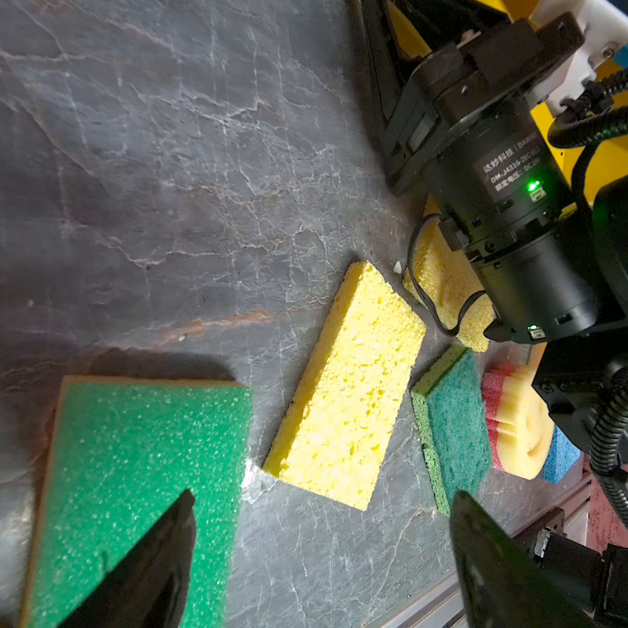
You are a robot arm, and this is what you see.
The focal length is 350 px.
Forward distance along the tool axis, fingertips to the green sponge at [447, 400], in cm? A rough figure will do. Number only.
15
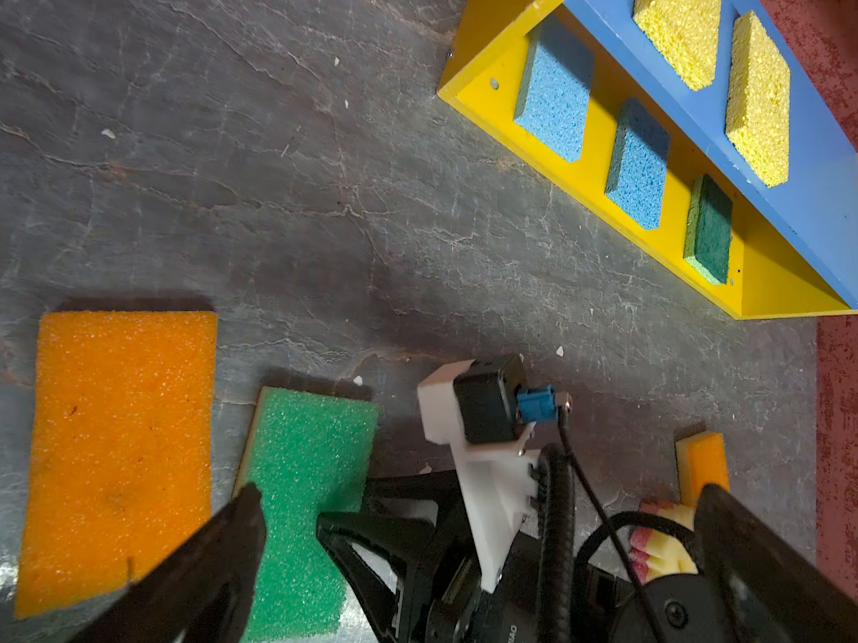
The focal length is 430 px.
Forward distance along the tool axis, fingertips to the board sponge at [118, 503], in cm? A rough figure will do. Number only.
7
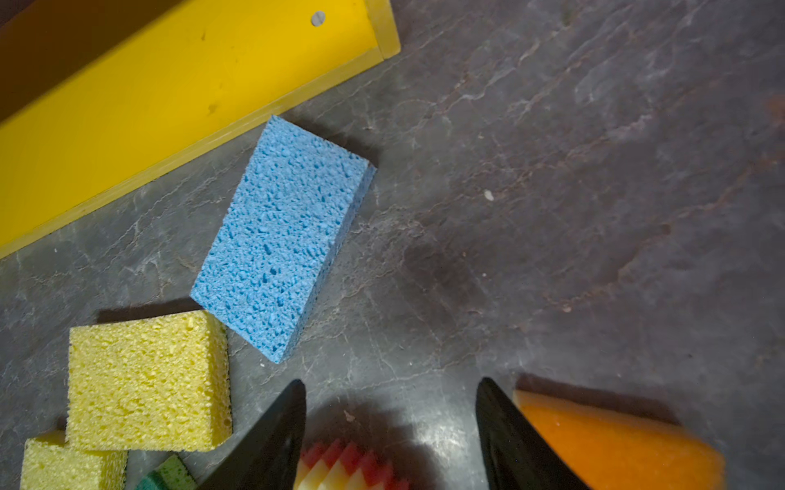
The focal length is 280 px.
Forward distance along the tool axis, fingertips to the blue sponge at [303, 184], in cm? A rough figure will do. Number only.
10
